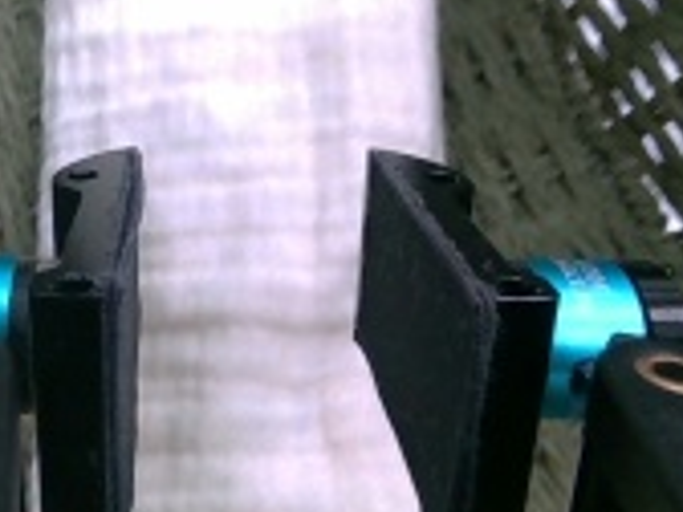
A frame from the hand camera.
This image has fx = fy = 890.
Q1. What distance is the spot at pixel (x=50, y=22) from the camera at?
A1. It's roughly 6.2 inches from the lens.

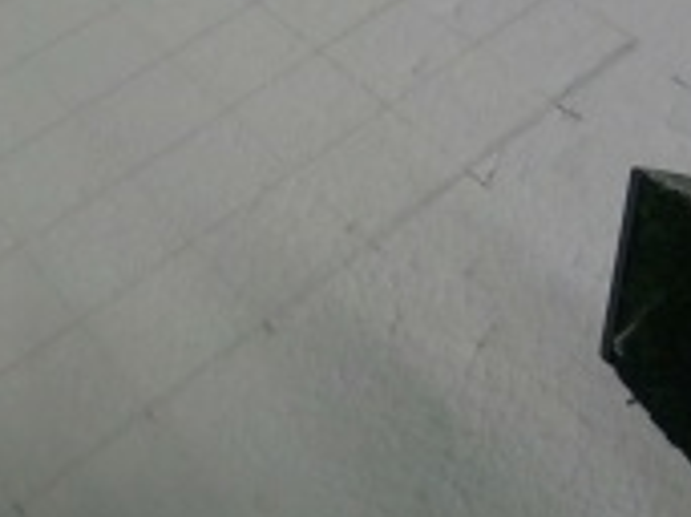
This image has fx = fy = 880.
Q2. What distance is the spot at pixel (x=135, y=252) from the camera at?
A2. It's roughly 5.9 inches from the lens.

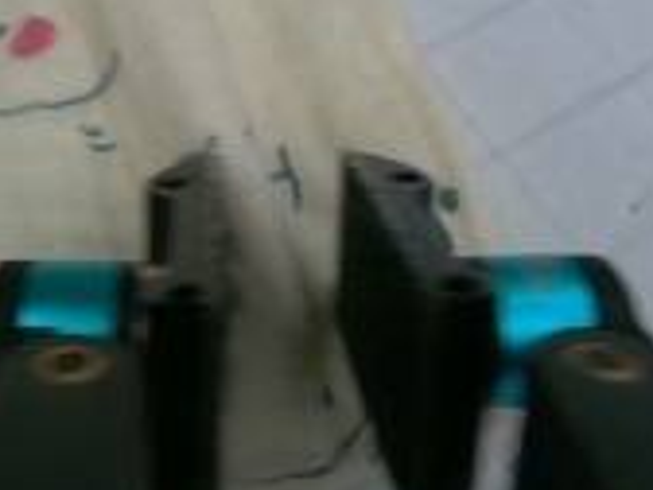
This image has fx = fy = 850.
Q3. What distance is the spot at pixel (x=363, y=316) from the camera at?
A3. It's roughly 3.5 inches from the lens.

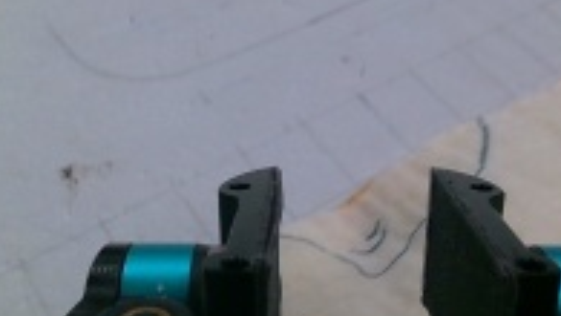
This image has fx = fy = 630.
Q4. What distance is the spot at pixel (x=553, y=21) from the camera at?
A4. It's roughly 8.1 inches from the lens.

